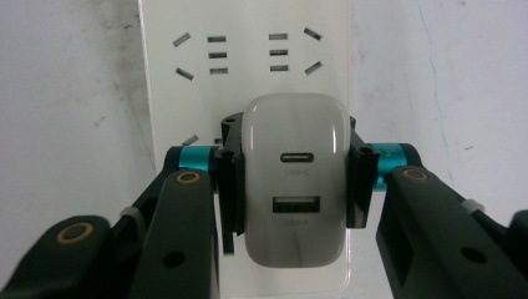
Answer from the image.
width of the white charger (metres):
0.034
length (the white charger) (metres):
0.061
